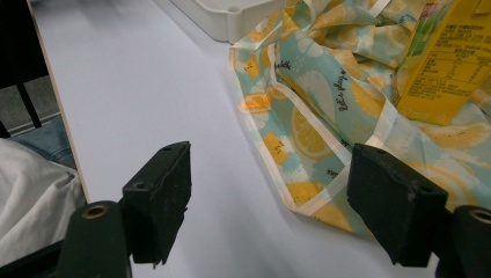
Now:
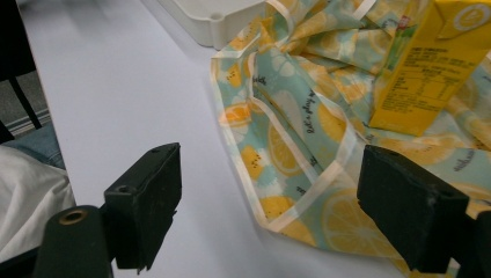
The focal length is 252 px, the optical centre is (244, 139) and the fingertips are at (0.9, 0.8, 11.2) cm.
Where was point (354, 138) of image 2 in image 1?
[395, 110]
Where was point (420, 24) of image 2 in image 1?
[456, 1]
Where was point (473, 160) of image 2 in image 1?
out of view
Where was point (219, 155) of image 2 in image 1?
[239, 142]
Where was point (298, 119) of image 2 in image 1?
[328, 99]
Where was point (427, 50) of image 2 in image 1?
[462, 27]
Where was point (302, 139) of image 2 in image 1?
[332, 121]
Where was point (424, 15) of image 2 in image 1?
out of view
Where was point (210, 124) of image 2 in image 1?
[228, 112]
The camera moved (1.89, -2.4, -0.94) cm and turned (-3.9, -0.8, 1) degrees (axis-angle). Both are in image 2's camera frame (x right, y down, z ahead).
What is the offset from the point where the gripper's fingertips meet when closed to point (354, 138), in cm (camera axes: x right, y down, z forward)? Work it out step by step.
Match in image 1: (395, 110)
Lens distortion: small
With the camera's turn undone = (395, 110) rotated by (3.9, 0.8, -1) degrees = (401, 89)
Shift in y = 89 - 138 = -49 px
Pixels from centre = 89 - 139 = -50 px
Depth = (focal length * move down - pixels from centre * move ahead) / shift = (252 * (-2.4) - (-50) * (-0.94)) / (-49) = (-604.8 - 47) / (-49) = -651.8 / (-49) = 13.3 cm
Right of the camera = (x - centre x) * depth / focal length = (354 - 244) * 13.3 / 252 = 5.8 cm
Down from the camera = (y - centre y) * depth / focal length = (138 - 139) * 13.3 / 252 = -0.1 cm
Offset = (right, down, depth) - fingertips = (5.8, -0.1, 13.3) - (0.9, 0.8, 11.2) = (4.9, -0.9, 2.1) cm
Would closing now pinch that exact spot? no
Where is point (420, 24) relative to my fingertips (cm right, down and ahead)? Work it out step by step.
Match in image 1: (456, 1)
Lens distortion: small
With the camera's turn undone = (456, 1) rotated by (3.9, 0.8, -1) degrees = (468, -28)
Shift in y = -28 - 24 = -52 px
Pixels from centre = -28 - 139 = -167 px
Depth = (focal length * move down - pixels from centre * move ahead) / shift = (252 * (-2.4) - (-167) * (-0.94)) / (-52) = (-604.8 - 156.98) / (-52) = -761.78 / (-52) = 14.6 cm
Right of the camera ≈ 10.3 cm
Down from the camera ≈ -6.8 cm
Offset = (right, down, depth) - fingertips = (10.3, -6.8, 14.6) - (0.9, 0.8, 11.2) = (9.4, -7.6, 3.4) cm
Would closing now pinch that exact spot? no
